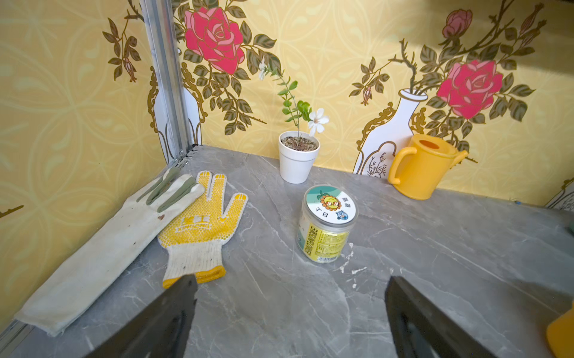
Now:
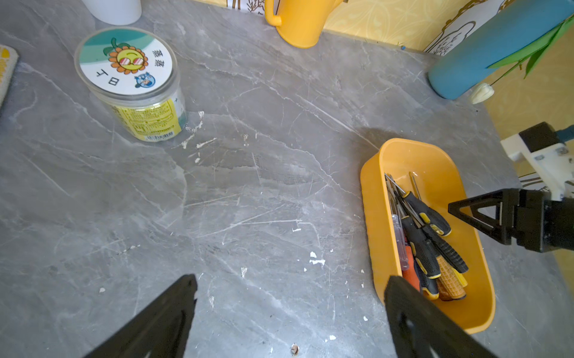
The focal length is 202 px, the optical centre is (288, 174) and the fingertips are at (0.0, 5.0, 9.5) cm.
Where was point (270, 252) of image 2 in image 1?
out of view
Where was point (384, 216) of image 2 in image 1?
out of view
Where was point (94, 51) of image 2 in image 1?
[312, 197]
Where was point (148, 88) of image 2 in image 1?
[344, 220]
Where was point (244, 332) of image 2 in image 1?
out of view
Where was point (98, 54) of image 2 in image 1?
[314, 198]
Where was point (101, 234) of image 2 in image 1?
[285, 343]
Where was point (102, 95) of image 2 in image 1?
[318, 223]
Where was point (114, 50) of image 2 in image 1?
[322, 197]
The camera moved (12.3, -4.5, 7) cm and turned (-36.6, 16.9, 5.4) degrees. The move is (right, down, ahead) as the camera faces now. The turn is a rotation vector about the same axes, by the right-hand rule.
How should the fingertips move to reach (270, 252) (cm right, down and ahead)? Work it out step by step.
In image 1: out of view, so can't triangulate
Depth by eye ≈ 25.6 cm
Right of the camera ≈ -2.2 cm
Down from the camera ≈ 9.4 cm
Offset = (right, down, depth) - fingertips = (-2.2, 9.4, 25.6) - (0.0, 5.0, 9.5) = (-2.2, 4.4, 16.1) cm
Between the fingers? no
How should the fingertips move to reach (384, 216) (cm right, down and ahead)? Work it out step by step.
In image 1: out of view, so can't triangulate
Depth by eye ≈ 26.7 cm
Right of the camera ≈ 12.7 cm
Down from the camera ≈ 5.3 cm
Offset = (right, down, depth) - fingertips = (12.7, 5.3, 26.7) - (0.0, 5.0, 9.5) = (12.7, 0.3, 17.2) cm
Between the fingers? no
